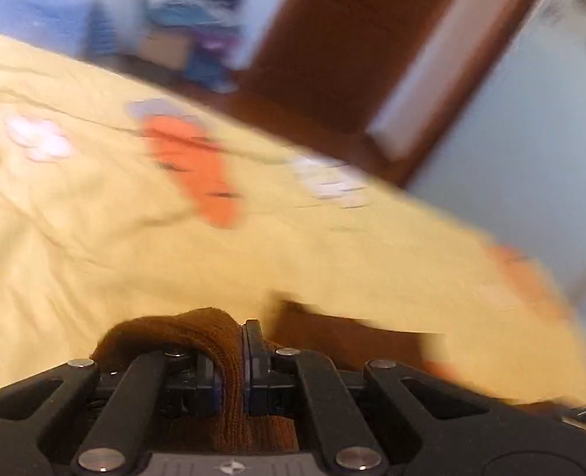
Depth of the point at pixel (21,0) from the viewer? 51 centimeters
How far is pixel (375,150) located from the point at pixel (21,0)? 240 centimeters
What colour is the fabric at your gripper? Brown.
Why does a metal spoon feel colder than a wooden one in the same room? Metal conducts heat away from the hand faster than wood does.
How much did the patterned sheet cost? I can't tell what the sheet cost from the photo.
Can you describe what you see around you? My black gripper is at the bottom of the view, with some brown fabric caught up around its fingers. Beyond it is a pale yellow sheet with orange and white shapes on it, and in the blurry background there is a reddish-brown upright shape beside a pale bluish surface.
